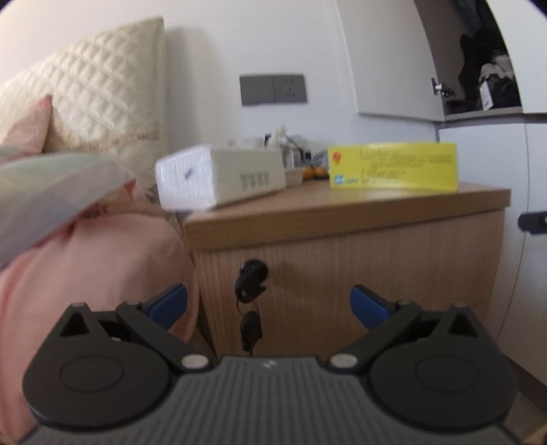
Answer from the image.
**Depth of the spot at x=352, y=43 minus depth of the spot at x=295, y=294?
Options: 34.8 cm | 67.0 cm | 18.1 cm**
34.8 cm

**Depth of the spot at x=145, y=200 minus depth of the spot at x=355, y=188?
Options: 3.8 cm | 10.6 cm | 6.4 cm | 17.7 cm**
17.7 cm

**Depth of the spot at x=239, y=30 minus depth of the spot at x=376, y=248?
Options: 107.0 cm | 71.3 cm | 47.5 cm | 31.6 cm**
31.6 cm

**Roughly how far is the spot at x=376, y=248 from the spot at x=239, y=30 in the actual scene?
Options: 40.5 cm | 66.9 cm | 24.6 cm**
66.9 cm

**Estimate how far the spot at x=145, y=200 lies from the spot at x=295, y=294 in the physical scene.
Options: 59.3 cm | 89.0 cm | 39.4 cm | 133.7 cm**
39.4 cm

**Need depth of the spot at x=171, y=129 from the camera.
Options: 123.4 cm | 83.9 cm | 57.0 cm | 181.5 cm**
57.0 cm

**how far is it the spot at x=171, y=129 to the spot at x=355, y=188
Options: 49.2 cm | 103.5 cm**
49.2 cm

